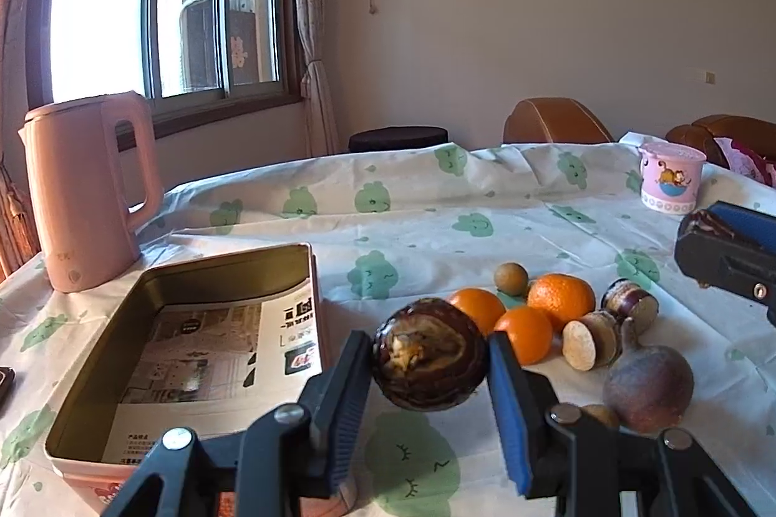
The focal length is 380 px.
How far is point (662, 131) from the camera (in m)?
2.301
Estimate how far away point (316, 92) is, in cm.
219.5
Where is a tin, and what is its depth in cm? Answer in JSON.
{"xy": [189, 349], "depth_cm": 23.0}
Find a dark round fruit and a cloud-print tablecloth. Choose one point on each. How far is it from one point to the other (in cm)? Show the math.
Dark round fruit: at (431, 353), depth ≈ 10.4 cm
Cloud-print tablecloth: at (439, 218), depth ≈ 44.3 cm
Difference in the image plane ≈ 6.2 cm
Depth difference = 44.3 − 10.4 = 33.9 cm
Distance = √(difference in the image plane² + depth difference²) = √(6.2² + 33.9²) = 34.5 cm
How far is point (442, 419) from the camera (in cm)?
18.3
